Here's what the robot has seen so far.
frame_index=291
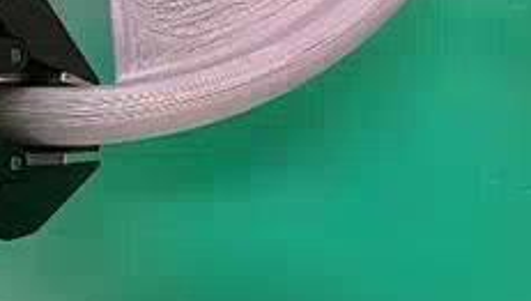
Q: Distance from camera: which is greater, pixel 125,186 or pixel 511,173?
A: Probably pixel 511,173.
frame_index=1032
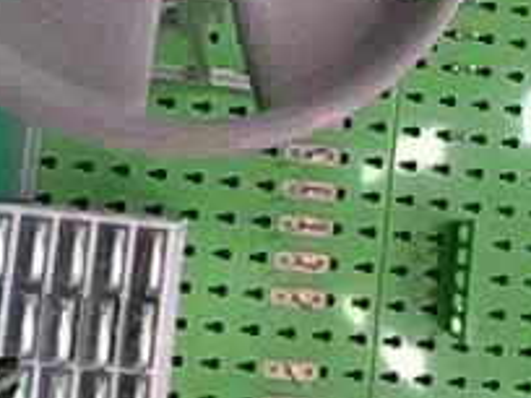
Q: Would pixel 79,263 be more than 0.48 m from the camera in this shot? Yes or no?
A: yes
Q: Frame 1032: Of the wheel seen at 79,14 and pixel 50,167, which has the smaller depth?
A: Going with the wheel seen at 79,14.
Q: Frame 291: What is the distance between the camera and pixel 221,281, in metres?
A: About 0.231 m.
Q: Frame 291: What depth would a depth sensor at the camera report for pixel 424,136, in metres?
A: Maybe 0.263 m.
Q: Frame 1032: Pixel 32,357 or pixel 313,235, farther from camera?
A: Pixel 313,235 lies farther out.
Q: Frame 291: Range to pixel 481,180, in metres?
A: Pixel 481,180 sits about 0.278 m away.
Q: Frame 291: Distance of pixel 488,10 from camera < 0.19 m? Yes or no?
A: no
